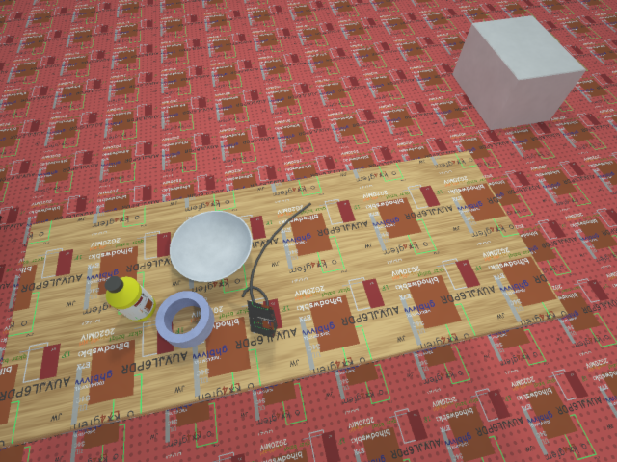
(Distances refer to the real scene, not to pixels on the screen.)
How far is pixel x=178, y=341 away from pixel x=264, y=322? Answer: 6.8 inches.
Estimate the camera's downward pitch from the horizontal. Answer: 59°.
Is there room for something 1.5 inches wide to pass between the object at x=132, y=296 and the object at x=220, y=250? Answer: Yes.
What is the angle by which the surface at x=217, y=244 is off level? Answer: 0°.
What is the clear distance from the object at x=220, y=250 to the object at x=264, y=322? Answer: 3.9 inches.
